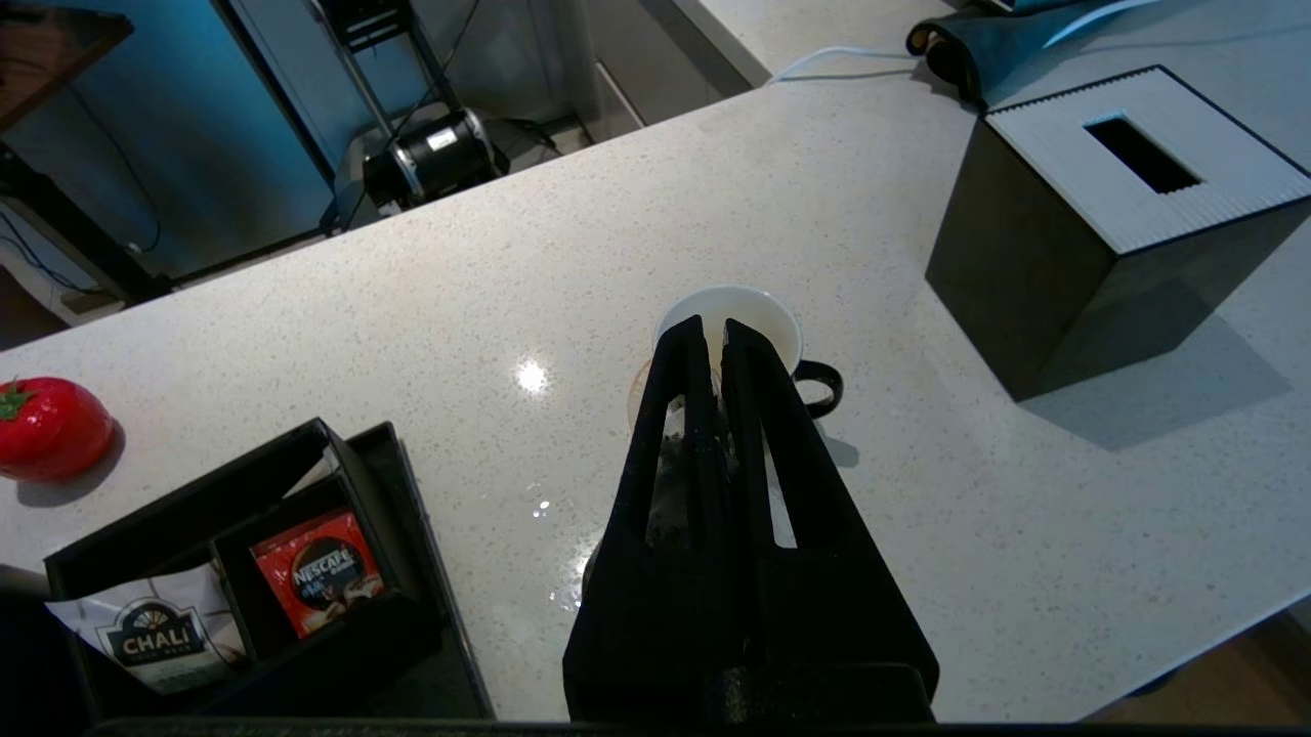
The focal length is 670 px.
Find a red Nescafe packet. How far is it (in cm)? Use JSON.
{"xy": [315, 561], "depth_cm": 41.2}
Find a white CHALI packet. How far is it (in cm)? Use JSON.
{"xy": [157, 622], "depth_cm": 37.6}
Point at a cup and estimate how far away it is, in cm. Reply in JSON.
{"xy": [725, 300], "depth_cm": 43.3}
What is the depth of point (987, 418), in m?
0.471
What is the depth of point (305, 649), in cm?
37.1
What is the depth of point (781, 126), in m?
0.649
